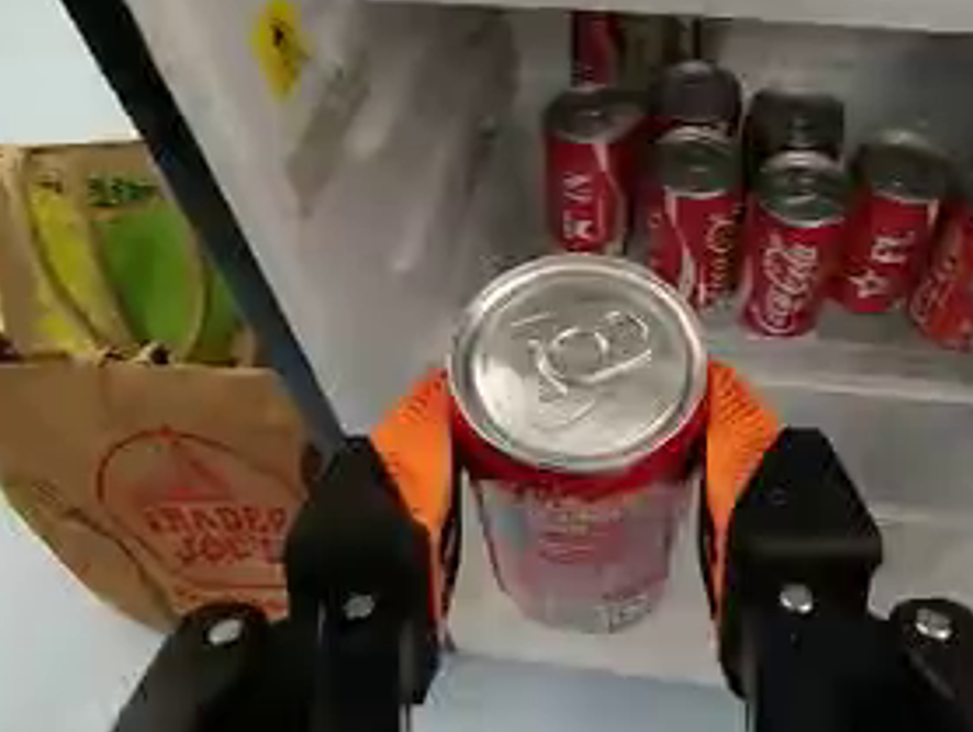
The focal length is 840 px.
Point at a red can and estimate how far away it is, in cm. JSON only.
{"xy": [799, 201], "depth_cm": 42.9}
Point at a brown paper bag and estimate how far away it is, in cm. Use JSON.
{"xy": [155, 474], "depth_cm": 64.9}
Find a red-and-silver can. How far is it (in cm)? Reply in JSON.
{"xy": [582, 366], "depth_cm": 17.9}
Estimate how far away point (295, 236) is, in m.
0.31
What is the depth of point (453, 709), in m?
0.76
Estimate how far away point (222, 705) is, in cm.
11.3
